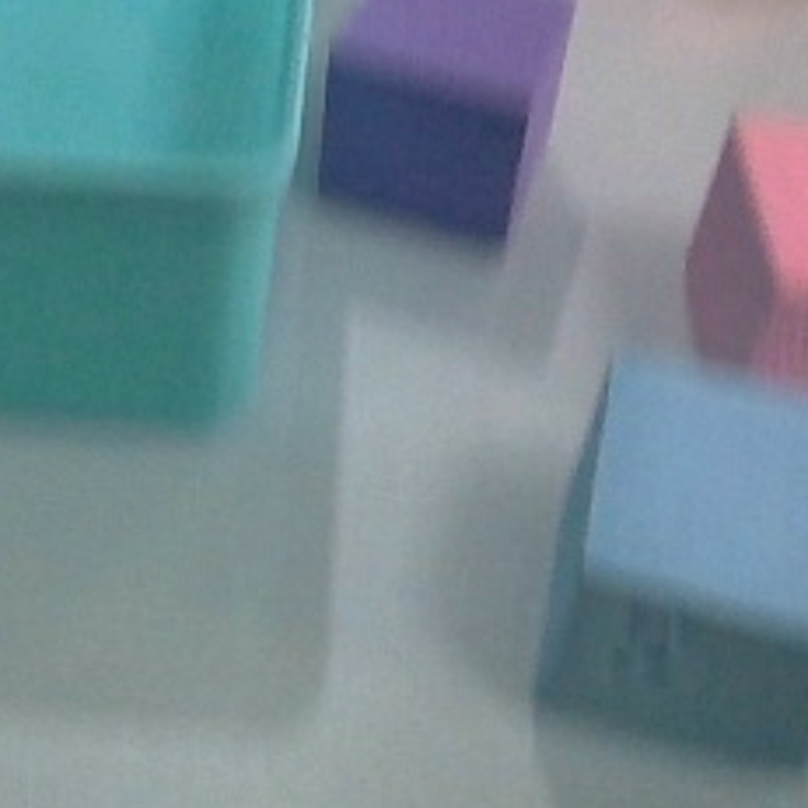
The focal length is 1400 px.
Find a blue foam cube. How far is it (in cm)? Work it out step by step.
Position in the image: (725, 543)
Opposite edges: (679, 740), (775, 385)
Apparent size = sqrt((775 - 679)^2 + (740 - 385)^2) = 368 px
Actual size ≈ 7.9 cm
Depth = focal length * actual size / apparent size = 1400 * 7.9 / 368 = 30.1 cm
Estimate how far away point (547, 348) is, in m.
0.392
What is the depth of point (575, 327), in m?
0.398
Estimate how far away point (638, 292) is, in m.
0.408
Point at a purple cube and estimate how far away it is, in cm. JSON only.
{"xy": [445, 71], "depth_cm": 37.7}
